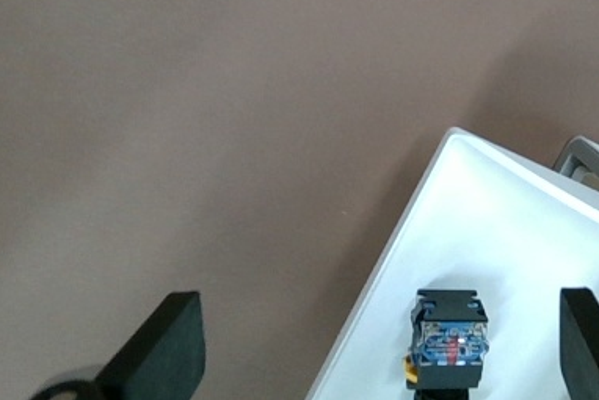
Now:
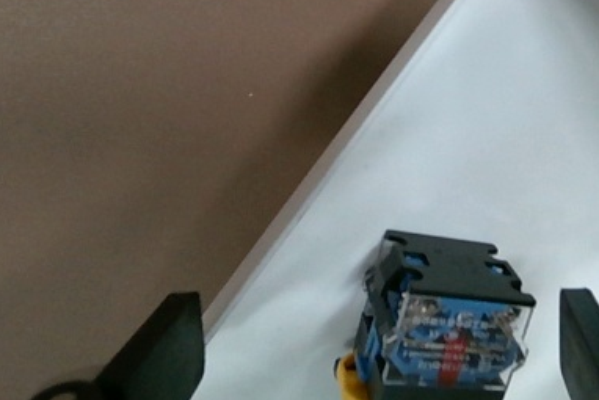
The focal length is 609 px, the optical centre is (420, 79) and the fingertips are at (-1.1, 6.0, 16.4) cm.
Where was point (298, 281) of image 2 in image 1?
[376, 321]
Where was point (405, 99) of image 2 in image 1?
[414, 229]
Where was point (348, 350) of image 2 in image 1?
[408, 353]
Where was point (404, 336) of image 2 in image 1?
[426, 342]
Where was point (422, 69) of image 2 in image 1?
[419, 213]
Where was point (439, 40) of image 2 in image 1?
[425, 198]
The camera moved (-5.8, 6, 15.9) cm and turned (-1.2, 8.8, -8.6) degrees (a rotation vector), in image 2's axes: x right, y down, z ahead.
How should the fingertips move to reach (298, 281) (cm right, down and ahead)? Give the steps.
In image 1: (376, 321)
Lens distortion: small
With the camera's turn undone = (376, 321) rotated by (1.2, -8.8, 8.6) degrees = (245, 296)
Shift in x = 245 - 298 = -53 px
Pixels from centre = 245 - 420 = -175 px
Depth = (focal length × move right - pixels from centre × move ahead) / shift = (609 × (-5.8) - (-175) × 15.9) / (-53) = (-3532.2 - (-2782.5)) / (-53) = -749.7 / (-53) = 14.1 cm
Right of the camera = (x - centre x) × depth / focal length = (298 - 420) × 14.1 / 609 = -2.8 cm
Down from the camera = (y - centre y) × depth / focal length = (281 - 79) × 14.1 / 609 = 4.7 cm
From the fingertips = (right, down, depth) - fingertips = (-2.8, 4.7, 14.1) - (-1.1, 6.0, 16.4) = (-1.7, -1.3, -2.3) cm
If I closed now, would that point be between the fingertips? maybe
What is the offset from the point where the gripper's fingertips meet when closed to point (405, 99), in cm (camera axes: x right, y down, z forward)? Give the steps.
In image 1: (414, 229)
Lens distortion: small
With the camera's turn undone = (414, 229) rotated by (1.2, -8.8, 8.6) degrees = (298, 208)
Shift in y = 208 - 99 = 109 px
Pixels from centre = 208 - 79 = 129 px
Depth = (focal length × move down - pixels from centre × move ahead) / shift = (609 × 6 - 129 × 15.9) / 109 = (3654 - 2051.1) / 109 = 1602.9 / 109 = 14.7 cm
Right of the camera = (x - centre x) × depth / focal length = (405 - 420) × 14.7 / 609 = -0.4 cm
Down from the camera = (y - centre y) × depth / focal length = (99 - 79) × 14.7 / 609 = 0.5 cm
From the fingertips = (right, down, depth) - fingertips = (-0.4, 0.5, 14.7) - (-1.1, 6.0, 16.4) = (0.7, -5.5, -1.7) cm
If I closed now, would that point be between the fingertips? no
